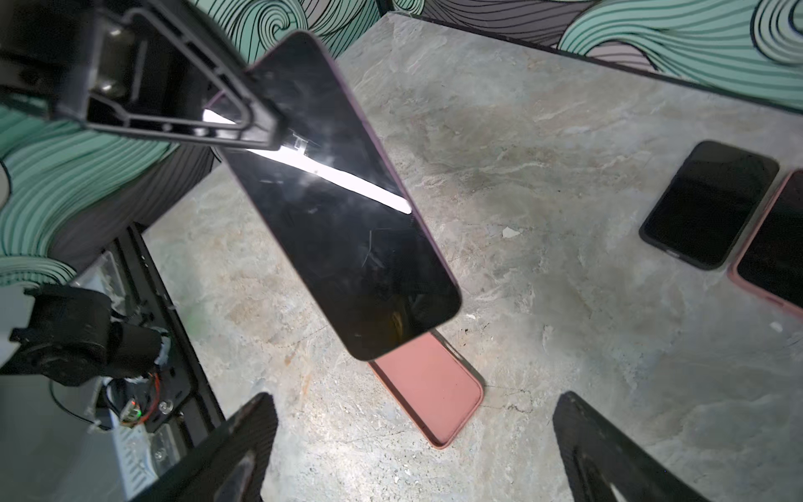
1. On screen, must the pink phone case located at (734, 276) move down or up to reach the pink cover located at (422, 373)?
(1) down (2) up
1
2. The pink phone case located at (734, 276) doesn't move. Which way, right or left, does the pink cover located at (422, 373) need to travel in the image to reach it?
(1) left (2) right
2
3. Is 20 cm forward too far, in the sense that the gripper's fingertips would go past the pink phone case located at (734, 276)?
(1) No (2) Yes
2
